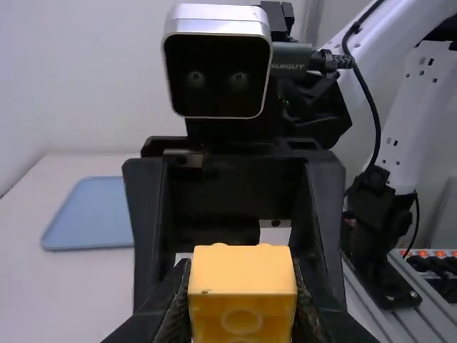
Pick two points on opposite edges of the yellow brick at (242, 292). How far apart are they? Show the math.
True size ≈ 3.0 cm
Opposite edges: (188, 292), (295, 292)
Size in pixels = 295 - 188 = 107 px
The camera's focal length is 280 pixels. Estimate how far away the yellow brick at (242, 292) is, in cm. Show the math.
Depth = focal length · true size / size in pixels = 280 · 3.0 / 107 = 7.9 cm
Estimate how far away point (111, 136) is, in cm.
85.7
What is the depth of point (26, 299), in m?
0.41
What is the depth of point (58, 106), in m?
0.79
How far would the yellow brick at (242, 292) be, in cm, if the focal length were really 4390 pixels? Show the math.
Depth = focal length · true size / size in pixels = 4390 · 3.0 / 107 = 123.1 cm
